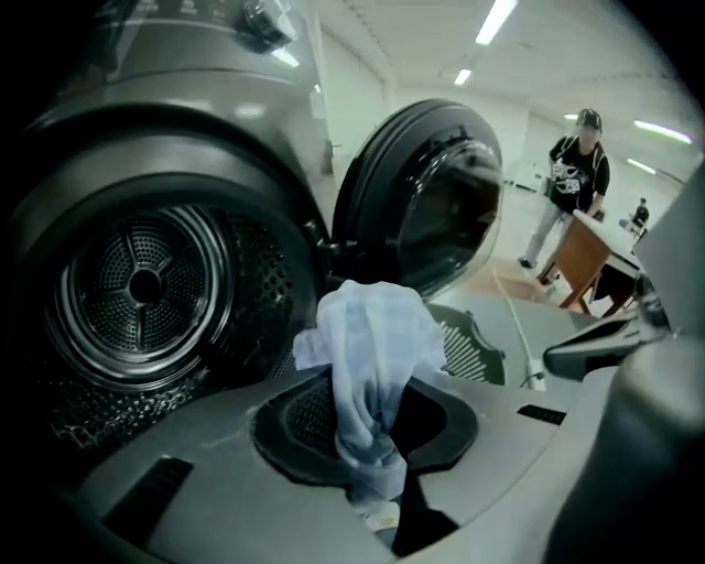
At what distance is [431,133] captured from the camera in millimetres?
163

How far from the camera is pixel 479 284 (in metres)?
0.88

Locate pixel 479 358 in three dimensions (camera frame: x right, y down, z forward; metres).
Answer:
(0.306, 0.192, 0.341)

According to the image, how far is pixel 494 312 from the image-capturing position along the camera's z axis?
653 millimetres

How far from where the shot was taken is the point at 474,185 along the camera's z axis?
24.6 cm

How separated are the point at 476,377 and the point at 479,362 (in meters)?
0.04

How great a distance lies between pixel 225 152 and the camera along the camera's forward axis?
0.09 meters

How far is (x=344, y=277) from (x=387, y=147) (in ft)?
0.66

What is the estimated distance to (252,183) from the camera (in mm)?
120

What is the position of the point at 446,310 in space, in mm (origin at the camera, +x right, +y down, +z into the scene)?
(223, 70, 383)

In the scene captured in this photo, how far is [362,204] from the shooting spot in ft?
0.65

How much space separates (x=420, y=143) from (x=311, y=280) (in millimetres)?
251

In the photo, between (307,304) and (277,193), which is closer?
(277,193)

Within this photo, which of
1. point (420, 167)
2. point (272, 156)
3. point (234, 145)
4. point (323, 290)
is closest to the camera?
point (234, 145)

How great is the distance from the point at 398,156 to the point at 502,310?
0.86m

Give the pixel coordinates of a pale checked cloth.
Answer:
(369, 365)

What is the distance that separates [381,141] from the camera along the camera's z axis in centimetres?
16.4

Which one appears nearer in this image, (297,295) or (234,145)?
(234,145)
